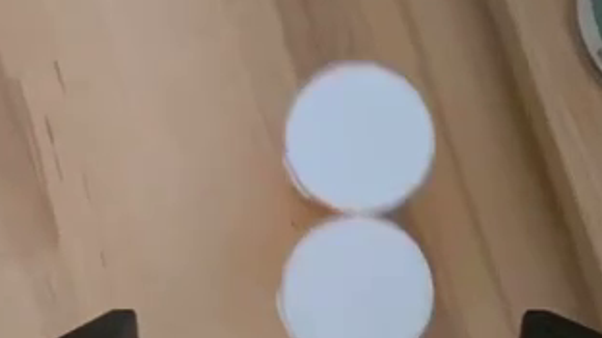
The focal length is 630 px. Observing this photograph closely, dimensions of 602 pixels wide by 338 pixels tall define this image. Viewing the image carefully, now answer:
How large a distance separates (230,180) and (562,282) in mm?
139

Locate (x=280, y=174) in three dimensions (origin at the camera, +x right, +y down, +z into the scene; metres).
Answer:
(-0.008, 0.003, 0.250)

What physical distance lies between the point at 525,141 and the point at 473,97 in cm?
2.8

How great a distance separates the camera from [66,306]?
23.7 cm

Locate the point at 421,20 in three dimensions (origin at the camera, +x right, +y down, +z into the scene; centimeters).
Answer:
(4.9, -6.0, 26.3)

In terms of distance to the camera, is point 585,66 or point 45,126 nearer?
point 585,66

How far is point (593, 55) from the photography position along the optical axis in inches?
8.33

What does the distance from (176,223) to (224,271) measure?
0.088 ft

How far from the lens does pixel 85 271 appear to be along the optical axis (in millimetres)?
240

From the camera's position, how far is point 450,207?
0.253 meters

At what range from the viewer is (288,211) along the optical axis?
248 millimetres

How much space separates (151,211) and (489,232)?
13.5 cm

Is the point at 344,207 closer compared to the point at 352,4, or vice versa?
the point at 344,207

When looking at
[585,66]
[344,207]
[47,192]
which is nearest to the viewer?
[344,207]

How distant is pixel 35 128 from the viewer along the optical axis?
0.247 meters

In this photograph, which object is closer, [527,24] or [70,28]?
[527,24]

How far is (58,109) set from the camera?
24.8 centimetres

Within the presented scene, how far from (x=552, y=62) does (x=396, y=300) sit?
10.2 centimetres

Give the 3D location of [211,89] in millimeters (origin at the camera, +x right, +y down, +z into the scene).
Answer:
(-36, -31, 253)

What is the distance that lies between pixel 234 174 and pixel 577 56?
0.428ft

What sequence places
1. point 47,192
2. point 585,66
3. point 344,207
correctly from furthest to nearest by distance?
1. point 47,192
2. point 585,66
3. point 344,207

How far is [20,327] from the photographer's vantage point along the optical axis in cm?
23.5

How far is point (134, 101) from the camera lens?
0.823ft
